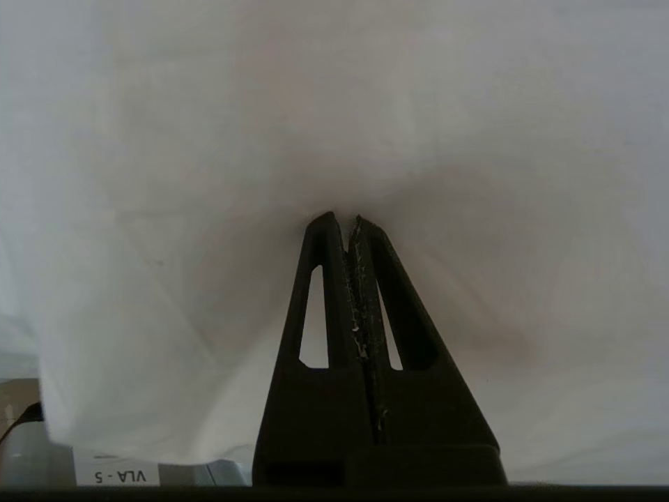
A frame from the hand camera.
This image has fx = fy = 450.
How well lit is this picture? Rather dim, with soft shadows
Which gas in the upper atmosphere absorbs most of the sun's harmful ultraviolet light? Ozone
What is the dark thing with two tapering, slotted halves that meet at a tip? It is the gripper, with its two fingers closed together.
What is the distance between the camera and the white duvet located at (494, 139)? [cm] Approx. 12.4cm.
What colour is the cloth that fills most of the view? White, looking greyish in the shade
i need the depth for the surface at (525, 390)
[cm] Approx. 17.7cm.
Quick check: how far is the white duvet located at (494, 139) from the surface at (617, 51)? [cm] Approx. 3.3cm.
